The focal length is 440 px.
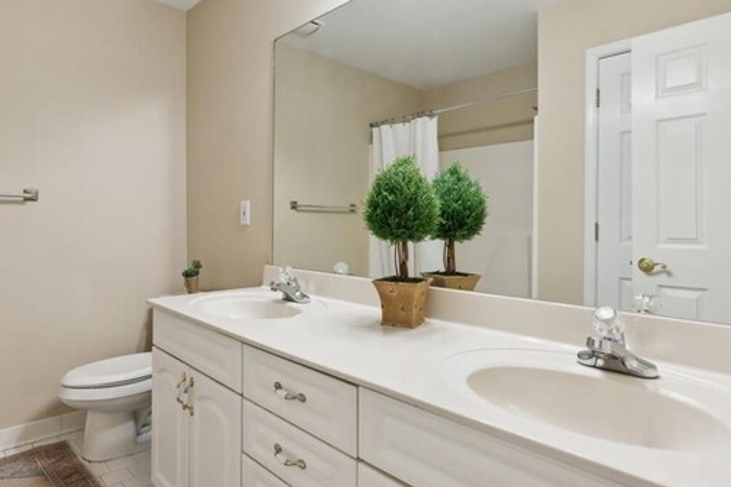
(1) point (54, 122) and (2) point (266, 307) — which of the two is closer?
(2) point (266, 307)

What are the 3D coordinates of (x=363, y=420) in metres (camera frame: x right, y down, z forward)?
(-0.01, 0.33, 0.83)

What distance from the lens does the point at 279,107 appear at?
74.1 inches

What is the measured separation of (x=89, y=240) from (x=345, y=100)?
152 cm

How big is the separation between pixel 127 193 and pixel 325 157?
1254 mm

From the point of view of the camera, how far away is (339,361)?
0.92 m

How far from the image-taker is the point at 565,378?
901 millimetres

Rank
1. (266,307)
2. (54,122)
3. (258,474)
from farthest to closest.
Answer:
(54,122) > (266,307) > (258,474)

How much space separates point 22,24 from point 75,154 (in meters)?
0.62

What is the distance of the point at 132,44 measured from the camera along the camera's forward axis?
2.27m

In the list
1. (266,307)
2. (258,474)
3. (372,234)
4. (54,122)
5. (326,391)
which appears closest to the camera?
(326,391)

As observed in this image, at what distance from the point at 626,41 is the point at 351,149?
0.89 meters

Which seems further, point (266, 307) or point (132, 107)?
point (132, 107)

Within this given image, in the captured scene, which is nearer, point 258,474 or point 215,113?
point 258,474

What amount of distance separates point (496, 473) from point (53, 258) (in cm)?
222

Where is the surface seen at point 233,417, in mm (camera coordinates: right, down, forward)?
(-356, 463, 1185)

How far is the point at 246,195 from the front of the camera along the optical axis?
2.07 m

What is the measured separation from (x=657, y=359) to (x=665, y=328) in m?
0.07

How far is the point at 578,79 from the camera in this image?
3.52ft

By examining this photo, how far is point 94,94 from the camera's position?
2.15 meters

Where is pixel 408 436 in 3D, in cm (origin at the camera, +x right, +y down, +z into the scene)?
(7, 33, 77)

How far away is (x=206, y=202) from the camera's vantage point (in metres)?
2.35

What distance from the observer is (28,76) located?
77.0 inches
